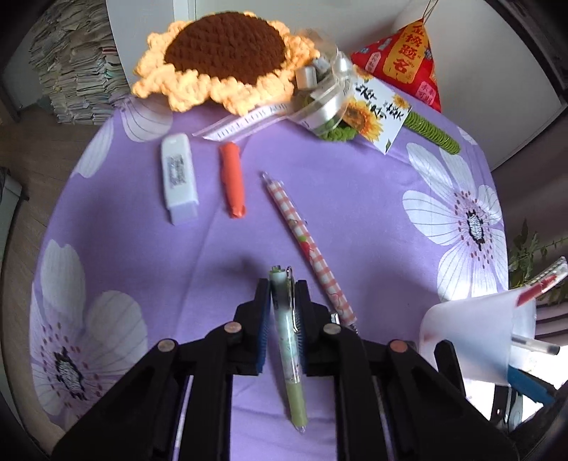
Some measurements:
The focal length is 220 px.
### Say how far the surface at (x=423, y=242) is from the green pen at (x=288, y=340).
0.151 m.

### Which lies at a shorter distance from the camera: the checked pen at (x=305, y=245) or the green pen at (x=288, y=340)?
The green pen.

### How much distance separates the camera from the surface at (x=395, y=292)?
0.155 m.

### i need the depth for the surface at (x=325, y=196)
0.171 m.

### quick q: the surface at (x=423, y=242) under 0.3 m from the cam? Write 1 for yes and 0 for no.
1

### So how far away from us is the surface at (x=325, y=349) in this picture?
0.073 m.

### What's nearer the camera in this picture, the surface at (x=160, y=231) or the surface at (x=416, y=234)?
The surface at (x=160, y=231).

### What's the range from the camera to the surface at (x=159, y=65)?
0.136 m.

